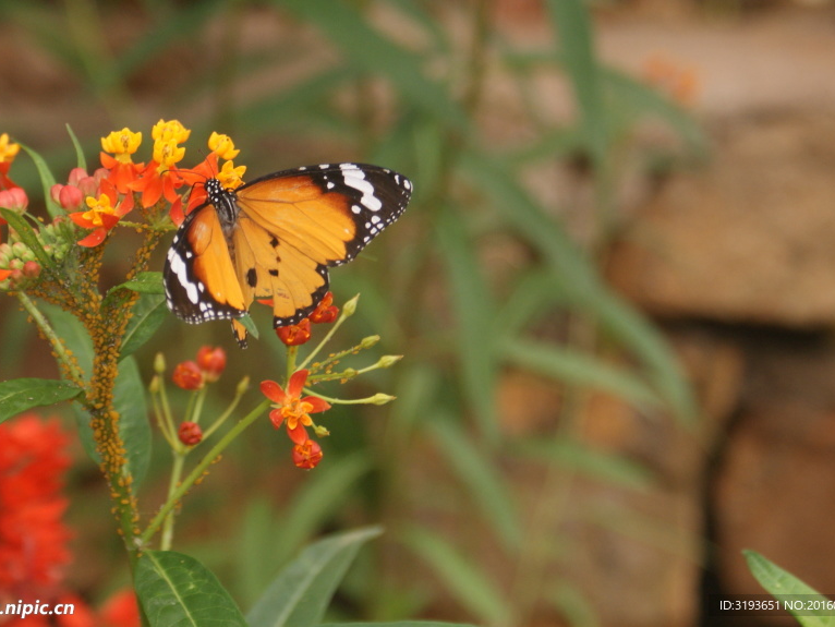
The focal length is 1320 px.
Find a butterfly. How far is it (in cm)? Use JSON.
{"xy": [276, 241], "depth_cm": 36.5}
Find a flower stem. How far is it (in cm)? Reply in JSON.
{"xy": [200, 472], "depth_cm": 32.4}
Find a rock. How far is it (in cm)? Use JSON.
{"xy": [774, 226], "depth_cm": 92.1}
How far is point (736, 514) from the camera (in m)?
0.97
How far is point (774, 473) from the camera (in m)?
0.96
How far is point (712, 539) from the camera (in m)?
0.99
